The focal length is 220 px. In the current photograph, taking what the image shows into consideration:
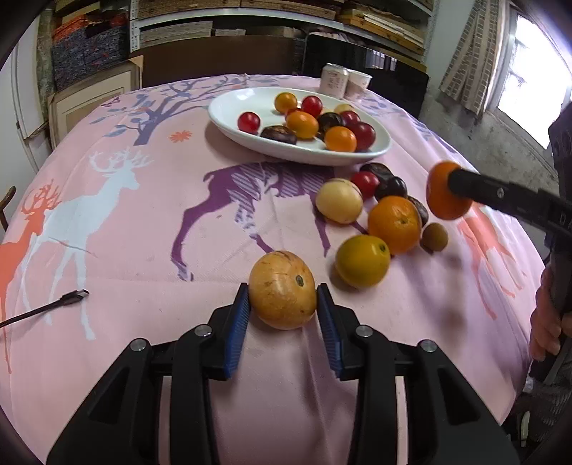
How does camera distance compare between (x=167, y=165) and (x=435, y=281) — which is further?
(x=167, y=165)

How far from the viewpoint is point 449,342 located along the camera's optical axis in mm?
121

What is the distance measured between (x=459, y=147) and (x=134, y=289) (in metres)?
1.816

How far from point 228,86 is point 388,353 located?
0.569 meters

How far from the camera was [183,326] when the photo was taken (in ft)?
0.382

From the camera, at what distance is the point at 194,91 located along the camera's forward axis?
39.3 cm

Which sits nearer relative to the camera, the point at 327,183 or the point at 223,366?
the point at 223,366

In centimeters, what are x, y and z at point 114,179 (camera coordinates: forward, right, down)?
(18.8, -19.0, -6.4)

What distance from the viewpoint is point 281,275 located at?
0.109 meters

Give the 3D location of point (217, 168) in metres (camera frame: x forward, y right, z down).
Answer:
(0.217, -0.068, -0.071)

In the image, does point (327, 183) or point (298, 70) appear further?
point (298, 70)

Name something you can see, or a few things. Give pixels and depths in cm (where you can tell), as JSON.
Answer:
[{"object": "yellow citrus", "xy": [361, 260], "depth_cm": 12.9}, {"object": "pale fruit", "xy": [339, 200], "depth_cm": 17.1}, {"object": "red tomato", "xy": [365, 182], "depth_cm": 19.9}, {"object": "tan passion fruit", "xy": [282, 289], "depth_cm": 10.6}, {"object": "USB cable", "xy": [45, 306]}, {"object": "white oval plate", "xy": [229, 107], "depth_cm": 27.9}]

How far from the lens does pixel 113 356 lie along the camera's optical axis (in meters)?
0.090

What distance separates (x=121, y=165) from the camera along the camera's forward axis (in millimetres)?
205

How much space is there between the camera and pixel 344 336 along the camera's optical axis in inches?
3.04

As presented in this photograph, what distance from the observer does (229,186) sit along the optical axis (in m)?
0.201

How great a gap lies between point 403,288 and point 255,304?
0.118 meters

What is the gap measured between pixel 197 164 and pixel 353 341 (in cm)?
22.1
